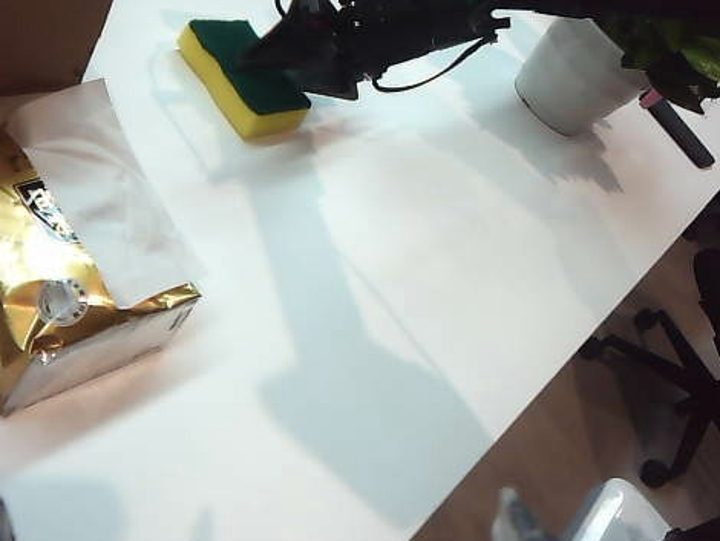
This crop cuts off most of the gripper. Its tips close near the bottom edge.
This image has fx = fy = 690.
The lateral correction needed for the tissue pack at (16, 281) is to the left.
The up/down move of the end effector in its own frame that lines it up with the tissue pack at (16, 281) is 8.9 centimetres down.
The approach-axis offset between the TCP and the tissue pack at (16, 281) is 20.5 centimetres.
